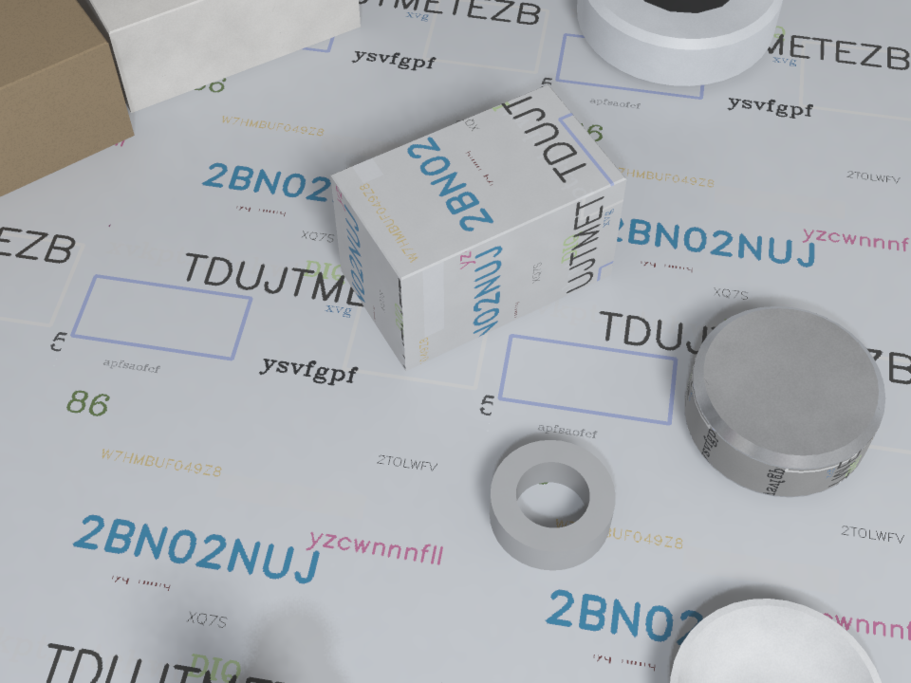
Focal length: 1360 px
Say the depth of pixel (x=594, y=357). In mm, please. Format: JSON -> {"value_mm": 652}
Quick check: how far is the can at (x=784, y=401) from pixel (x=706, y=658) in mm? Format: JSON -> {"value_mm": 118}
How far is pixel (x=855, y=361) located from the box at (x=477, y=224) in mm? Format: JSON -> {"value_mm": 180}
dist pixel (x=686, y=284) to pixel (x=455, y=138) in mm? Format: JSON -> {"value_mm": 139}
